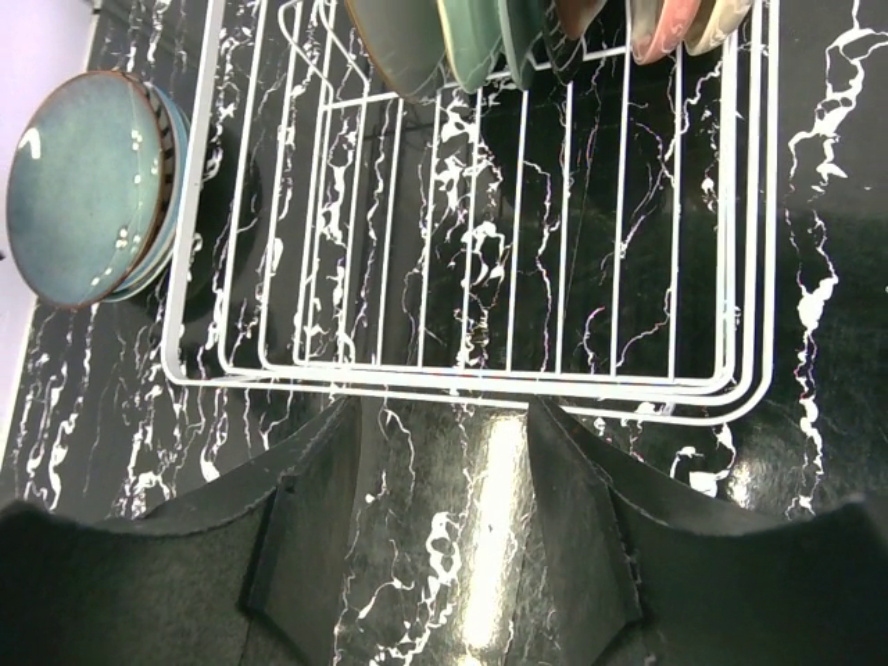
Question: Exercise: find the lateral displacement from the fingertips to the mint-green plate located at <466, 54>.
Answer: 1.1 cm to the right.

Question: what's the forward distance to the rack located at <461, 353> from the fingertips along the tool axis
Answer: 14.1 cm.

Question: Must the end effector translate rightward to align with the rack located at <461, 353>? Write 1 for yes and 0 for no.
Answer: 1

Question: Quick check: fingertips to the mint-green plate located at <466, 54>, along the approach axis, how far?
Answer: 19.4 cm.

